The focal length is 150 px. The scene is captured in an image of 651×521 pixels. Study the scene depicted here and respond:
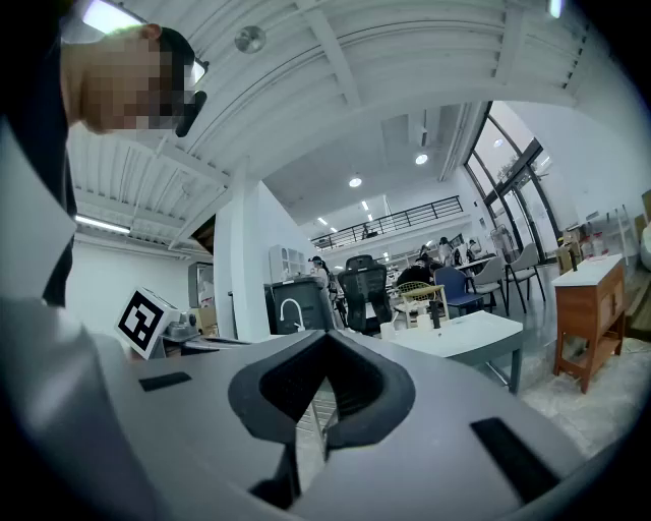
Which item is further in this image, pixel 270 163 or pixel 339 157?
pixel 339 157

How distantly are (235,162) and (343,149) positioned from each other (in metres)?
4.72

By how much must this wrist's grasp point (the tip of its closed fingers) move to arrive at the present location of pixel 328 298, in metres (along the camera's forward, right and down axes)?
(1.727, 0.011, 0.484)

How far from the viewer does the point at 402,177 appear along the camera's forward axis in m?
6.17

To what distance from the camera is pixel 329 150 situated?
5.03 metres

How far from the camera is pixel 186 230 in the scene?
2359mm

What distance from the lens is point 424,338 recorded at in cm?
71.5

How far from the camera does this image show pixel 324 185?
668.2cm

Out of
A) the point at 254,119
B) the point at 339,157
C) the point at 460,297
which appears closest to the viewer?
the point at 254,119

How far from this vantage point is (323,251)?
7.32 m

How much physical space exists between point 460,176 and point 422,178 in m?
1.74

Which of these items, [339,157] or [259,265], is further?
[339,157]

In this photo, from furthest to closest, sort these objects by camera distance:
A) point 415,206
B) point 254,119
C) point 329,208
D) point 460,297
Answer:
point 329,208 → point 415,206 → point 460,297 → point 254,119

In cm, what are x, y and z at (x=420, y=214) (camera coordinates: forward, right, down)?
(593.4, 400.7, -174.8)

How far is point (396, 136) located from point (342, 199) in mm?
3550

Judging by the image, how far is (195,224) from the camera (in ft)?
7.50

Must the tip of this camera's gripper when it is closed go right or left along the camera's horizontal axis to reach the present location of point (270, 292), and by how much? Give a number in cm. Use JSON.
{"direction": "left", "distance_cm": 66.5}

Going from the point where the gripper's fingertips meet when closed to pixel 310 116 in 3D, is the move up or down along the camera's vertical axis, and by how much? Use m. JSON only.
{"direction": "up", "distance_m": 1.499}

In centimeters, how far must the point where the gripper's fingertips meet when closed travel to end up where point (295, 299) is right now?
155.4

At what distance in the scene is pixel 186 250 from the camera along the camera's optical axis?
2.99 meters

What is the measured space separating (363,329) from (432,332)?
78.9 cm

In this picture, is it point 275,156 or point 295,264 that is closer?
point 275,156

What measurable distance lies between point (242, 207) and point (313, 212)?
6.14 meters

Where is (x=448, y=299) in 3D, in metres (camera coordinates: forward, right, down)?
(1.540, 1.454, 0.544)

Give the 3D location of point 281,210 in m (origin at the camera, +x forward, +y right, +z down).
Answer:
(3.872, -1.223, -1.176)

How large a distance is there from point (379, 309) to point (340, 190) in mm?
6506

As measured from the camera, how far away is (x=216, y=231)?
2.06 m
